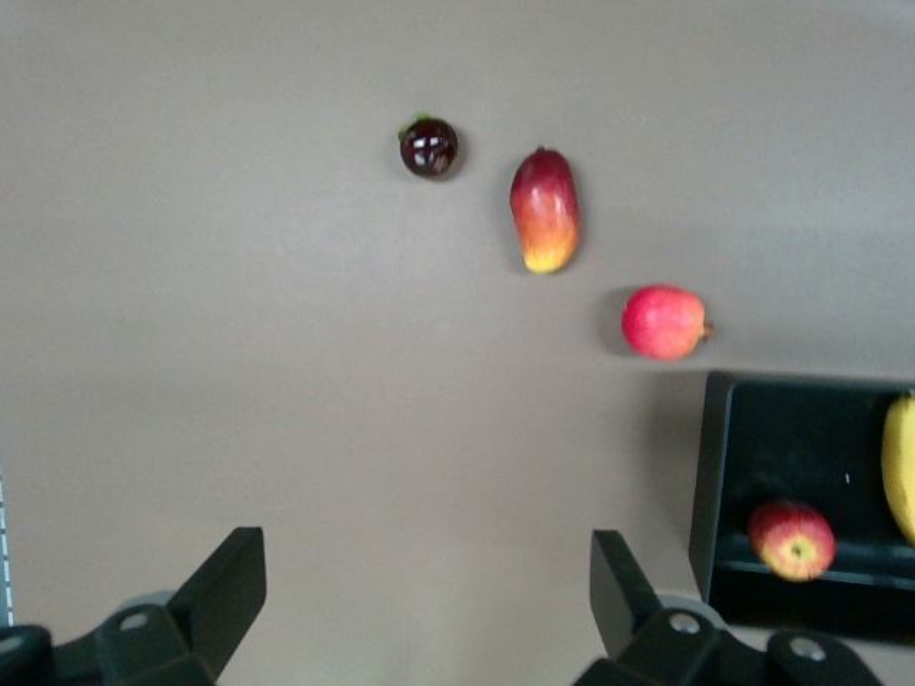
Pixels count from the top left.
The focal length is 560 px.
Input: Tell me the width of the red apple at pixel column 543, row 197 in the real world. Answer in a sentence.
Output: The real-world width of the red apple at pixel column 543, row 197 is close to 2.5 in.
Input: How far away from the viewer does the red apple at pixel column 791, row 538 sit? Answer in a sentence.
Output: The image puts the red apple at pixel column 791, row 538 at a depth of 21.2 in.
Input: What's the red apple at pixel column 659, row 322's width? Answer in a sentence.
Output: Edge to edge, the red apple at pixel column 659, row 322 spans 3.2 in.
